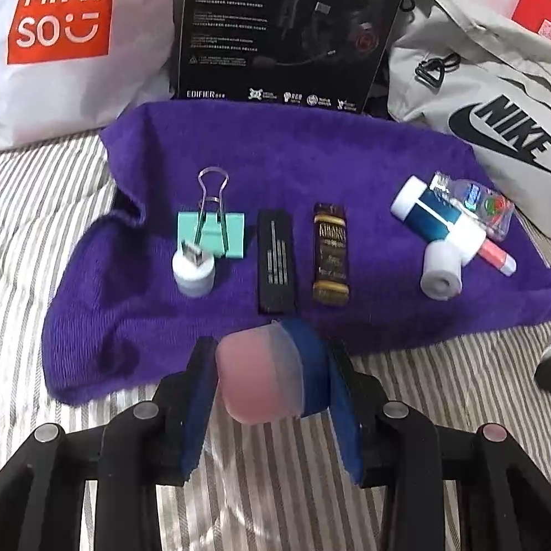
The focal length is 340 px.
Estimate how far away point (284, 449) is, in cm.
15.2
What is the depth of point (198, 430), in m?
0.08
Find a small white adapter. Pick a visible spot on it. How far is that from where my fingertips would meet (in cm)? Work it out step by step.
Where the fingertips would meet: pixel (268, 347), depth ≈ 13.1 cm
Small white adapter: pixel (193, 271), depth ≈ 17.5 cm
Forward = object depth − fingertip depth = 17.5 − 13.1 = 4.4 cm
Right of the fingertips ≈ -3.9 cm
Down from the fingertips ≈ -2.8 cm
Distance = √(forward² + right² + down²) = √(4.4² + (-3.9)² + (-2.8)²) = 6.5 cm
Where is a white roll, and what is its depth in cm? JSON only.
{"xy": [441, 271], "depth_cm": 20.3}
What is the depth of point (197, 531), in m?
0.12
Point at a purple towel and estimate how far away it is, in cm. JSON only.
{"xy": [330, 152], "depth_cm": 29.8}
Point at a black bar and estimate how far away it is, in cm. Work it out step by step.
Location: (276, 263)
Opposite edges: (258, 262), (294, 262)
Span in the image = 294 − 258 = 36 px
Actual span ≈ 2.2 cm
Depth = focal length × actual span / span in the image = 340 × 2.2 / 36 = 20.8 cm
